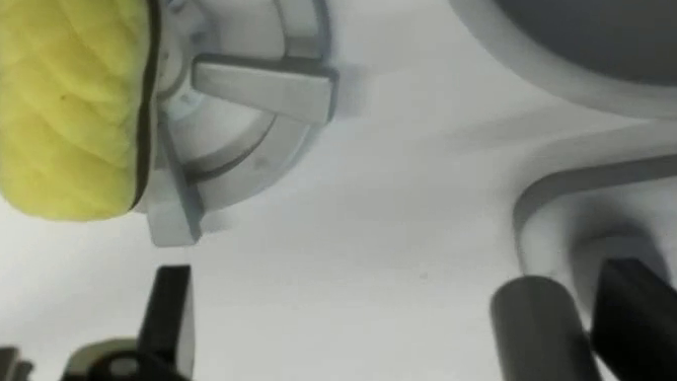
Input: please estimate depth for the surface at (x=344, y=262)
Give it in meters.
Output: 0.320m.
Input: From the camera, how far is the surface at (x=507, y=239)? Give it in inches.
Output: 11.9in.
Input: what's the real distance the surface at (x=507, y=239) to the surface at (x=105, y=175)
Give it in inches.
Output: 6.2in.
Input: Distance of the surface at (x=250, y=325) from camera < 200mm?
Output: No.
